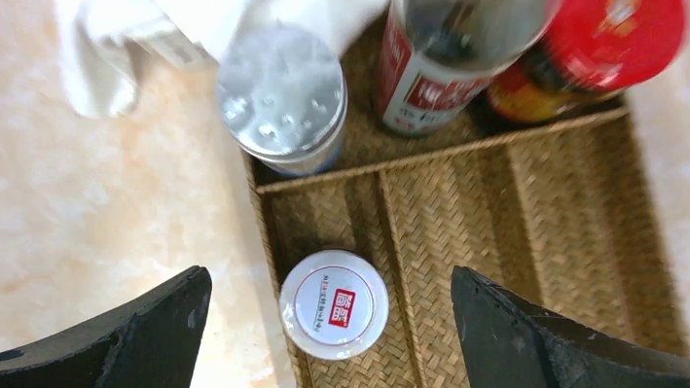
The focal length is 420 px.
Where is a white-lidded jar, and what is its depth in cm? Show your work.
Pixel: (335, 291)
Edge pixels: (334, 250), (334, 359)
Span in the image = 359 - 250 = 109 px
Real span ≈ 6.1 cm
Depth = focal length × real span / span in the image = 420 × 6.1 / 109 = 23.5 cm
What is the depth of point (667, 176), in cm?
32.8
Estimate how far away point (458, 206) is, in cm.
33.0
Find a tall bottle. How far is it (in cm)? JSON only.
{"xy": [460, 32], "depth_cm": 16.6}
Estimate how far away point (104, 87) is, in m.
0.307
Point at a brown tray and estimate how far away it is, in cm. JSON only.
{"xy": [518, 203], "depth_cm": 27.5}
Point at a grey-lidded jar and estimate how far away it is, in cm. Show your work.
Pixel: (280, 84)
Edge pixels: (217, 100), (346, 100)
Span in the image = 346 - 217 = 129 px
Real span ≈ 5.6 cm
Depth = focal length × real span / span in the image = 420 × 5.6 / 129 = 18.2 cm
